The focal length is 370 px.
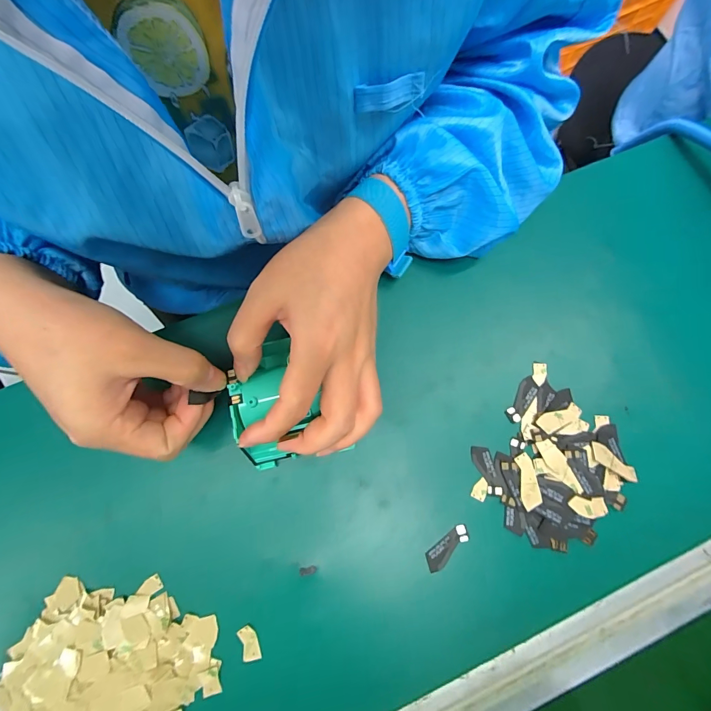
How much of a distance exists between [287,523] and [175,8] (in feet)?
0.951

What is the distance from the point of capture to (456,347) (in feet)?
0.944

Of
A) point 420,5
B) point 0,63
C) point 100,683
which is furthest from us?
point 100,683

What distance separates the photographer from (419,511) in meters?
0.258

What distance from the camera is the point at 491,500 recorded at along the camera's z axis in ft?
0.856

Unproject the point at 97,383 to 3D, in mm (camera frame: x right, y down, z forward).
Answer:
(-134, 15, 190)

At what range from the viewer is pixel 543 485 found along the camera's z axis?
0.260 metres

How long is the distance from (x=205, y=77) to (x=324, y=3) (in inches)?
2.66

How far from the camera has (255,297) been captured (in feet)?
0.704

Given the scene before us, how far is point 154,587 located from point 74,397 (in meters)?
0.147

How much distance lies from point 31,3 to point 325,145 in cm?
12.9

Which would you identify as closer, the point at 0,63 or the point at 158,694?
the point at 0,63

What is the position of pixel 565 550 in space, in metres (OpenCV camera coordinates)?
(0.146, 0.135, 0.254)

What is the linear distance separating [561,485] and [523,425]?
0.047m

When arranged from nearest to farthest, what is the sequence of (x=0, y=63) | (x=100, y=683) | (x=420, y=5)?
(x=0, y=63)
(x=420, y=5)
(x=100, y=683)

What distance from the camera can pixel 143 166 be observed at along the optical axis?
183 mm

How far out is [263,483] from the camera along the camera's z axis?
263 millimetres

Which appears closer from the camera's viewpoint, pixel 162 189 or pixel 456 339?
pixel 162 189

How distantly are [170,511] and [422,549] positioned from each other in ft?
0.590

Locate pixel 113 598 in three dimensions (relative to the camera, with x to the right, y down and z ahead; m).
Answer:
(-0.160, 0.160, 0.241)

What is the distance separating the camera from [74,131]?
0.167m

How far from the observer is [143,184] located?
0.189 metres

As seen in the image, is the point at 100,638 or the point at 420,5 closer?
the point at 420,5
